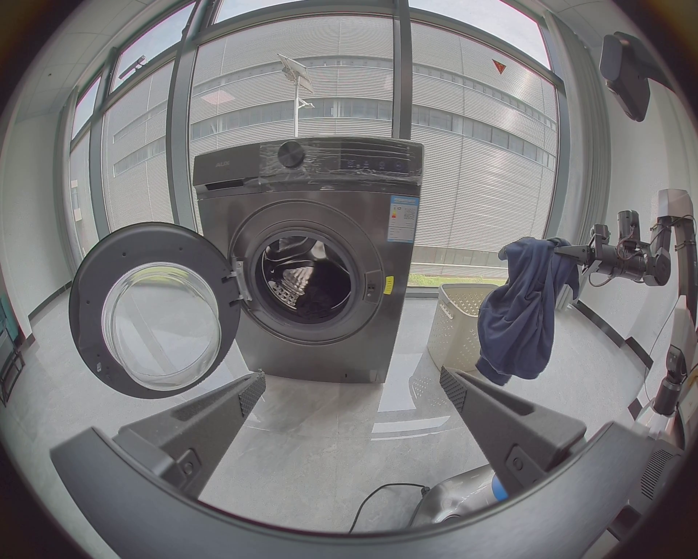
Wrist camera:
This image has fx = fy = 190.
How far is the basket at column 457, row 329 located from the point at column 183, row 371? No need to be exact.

0.88 m.

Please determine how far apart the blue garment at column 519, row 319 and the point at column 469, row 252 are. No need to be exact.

1.17 m.

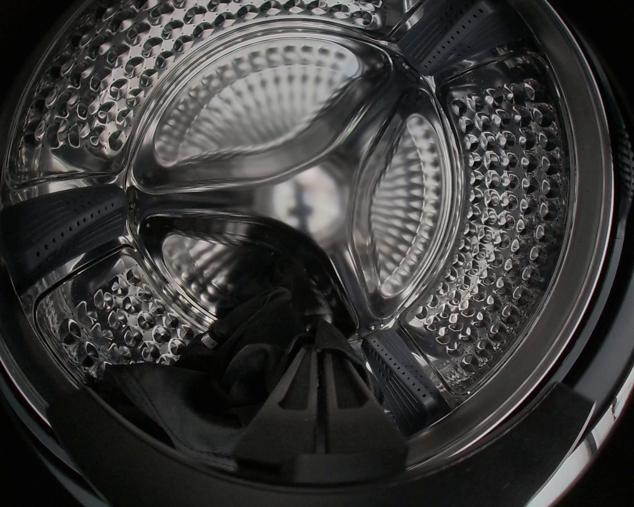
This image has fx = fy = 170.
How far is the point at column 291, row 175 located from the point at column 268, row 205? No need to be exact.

0.04 m.

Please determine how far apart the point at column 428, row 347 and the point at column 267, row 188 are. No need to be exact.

0.29 m.

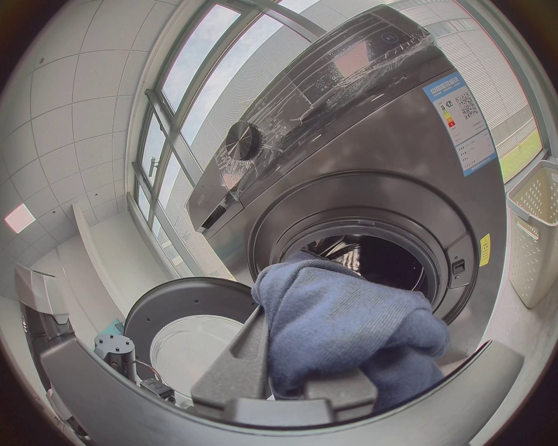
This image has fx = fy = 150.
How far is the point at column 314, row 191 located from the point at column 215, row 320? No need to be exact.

0.33 m.

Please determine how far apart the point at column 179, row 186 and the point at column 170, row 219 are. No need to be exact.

0.94 m.

